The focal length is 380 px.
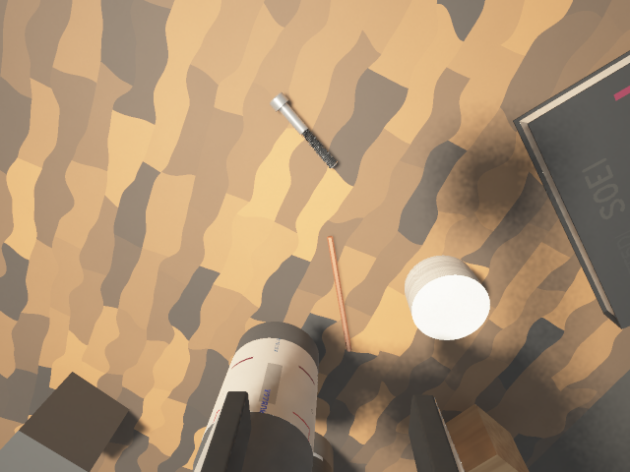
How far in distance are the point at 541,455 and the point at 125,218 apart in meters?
0.292

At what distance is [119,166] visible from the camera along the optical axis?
7.24 inches

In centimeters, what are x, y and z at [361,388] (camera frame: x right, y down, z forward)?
(2.8, 9.3, 22.9)

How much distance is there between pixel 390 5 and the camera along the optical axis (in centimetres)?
15.2

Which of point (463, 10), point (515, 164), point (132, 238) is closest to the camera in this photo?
point (463, 10)

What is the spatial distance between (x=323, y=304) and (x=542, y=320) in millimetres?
119

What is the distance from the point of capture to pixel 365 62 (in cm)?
16.1

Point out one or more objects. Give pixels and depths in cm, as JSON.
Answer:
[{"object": "cube", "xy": [483, 443], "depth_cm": 20.7}, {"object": "cylinder", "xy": [446, 298], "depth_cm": 17.8}, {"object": "bolt", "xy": [301, 128], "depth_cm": 16.6}, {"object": "bottle", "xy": [275, 396], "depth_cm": 16.4}, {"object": "block", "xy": [65, 431], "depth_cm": 21.1}]

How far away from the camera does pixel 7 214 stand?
197 millimetres

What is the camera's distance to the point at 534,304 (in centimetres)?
20.0

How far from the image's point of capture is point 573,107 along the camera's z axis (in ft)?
0.491

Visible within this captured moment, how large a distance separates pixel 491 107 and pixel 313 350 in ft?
0.495

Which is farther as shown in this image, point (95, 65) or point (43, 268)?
point (43, 268)

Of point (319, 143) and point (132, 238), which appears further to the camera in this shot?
point (132, 238)

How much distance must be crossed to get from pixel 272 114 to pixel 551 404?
23.2 centimetres

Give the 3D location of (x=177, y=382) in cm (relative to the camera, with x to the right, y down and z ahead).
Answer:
(-8.6, 9.1, 23.4)

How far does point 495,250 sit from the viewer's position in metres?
0.190

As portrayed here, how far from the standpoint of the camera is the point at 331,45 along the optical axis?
0.522 ft
